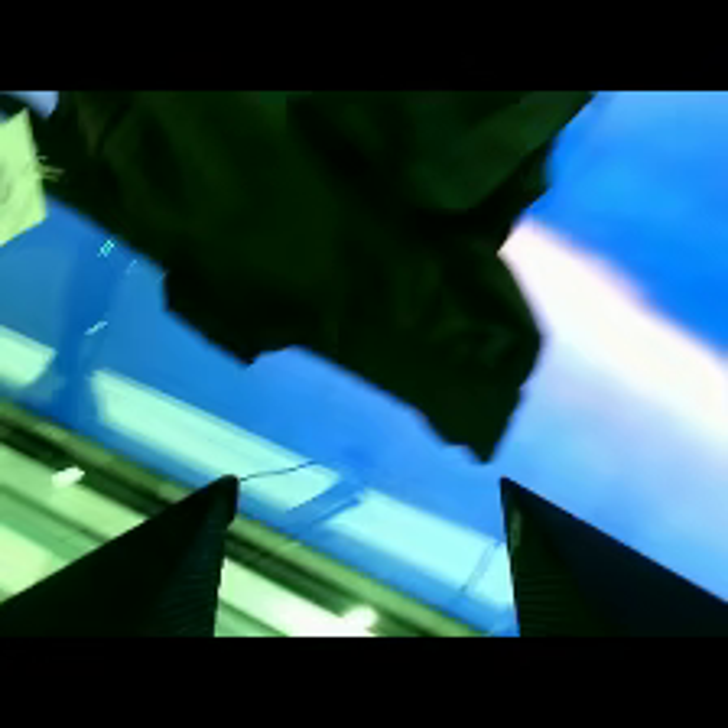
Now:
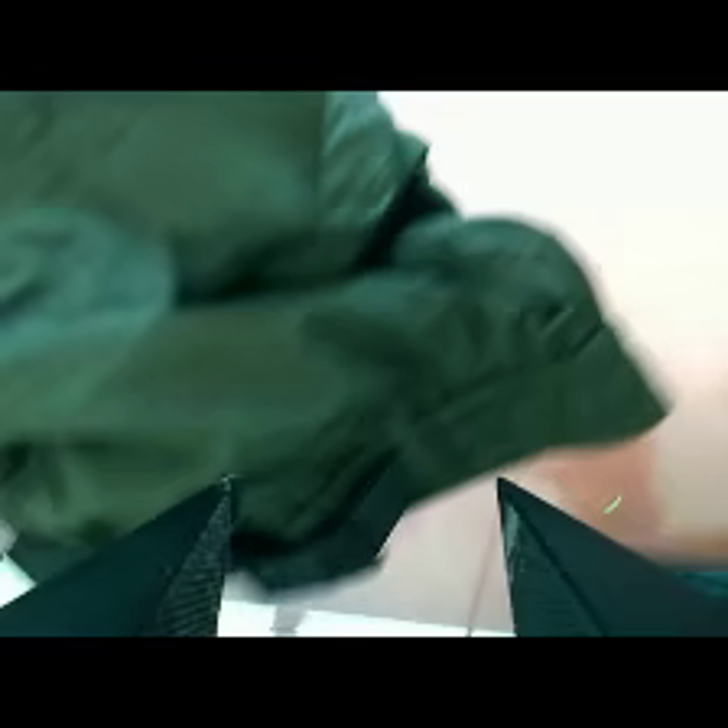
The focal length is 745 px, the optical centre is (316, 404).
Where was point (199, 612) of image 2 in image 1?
on the gripper
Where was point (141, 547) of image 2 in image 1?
on the gripper
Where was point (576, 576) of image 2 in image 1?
on the gripper
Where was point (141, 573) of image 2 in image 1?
on the gripper
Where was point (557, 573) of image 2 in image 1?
on the gripper
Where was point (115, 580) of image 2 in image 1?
on the gripper
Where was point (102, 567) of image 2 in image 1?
on the gripper
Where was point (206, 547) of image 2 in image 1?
on the gripper
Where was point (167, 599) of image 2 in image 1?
on the gripper
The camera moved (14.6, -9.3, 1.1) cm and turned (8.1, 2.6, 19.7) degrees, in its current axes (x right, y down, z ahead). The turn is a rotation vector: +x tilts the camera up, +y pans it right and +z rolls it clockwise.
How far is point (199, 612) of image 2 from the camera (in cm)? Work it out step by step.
Match in image 1: it moves with the camera, so can't triangulate
Estimated depth ≈ 14.6 cm
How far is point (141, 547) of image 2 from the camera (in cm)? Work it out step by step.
Match in image 1: it moves with the camera, so can't triangulate
Estimated depth ≈ 13.0 cm
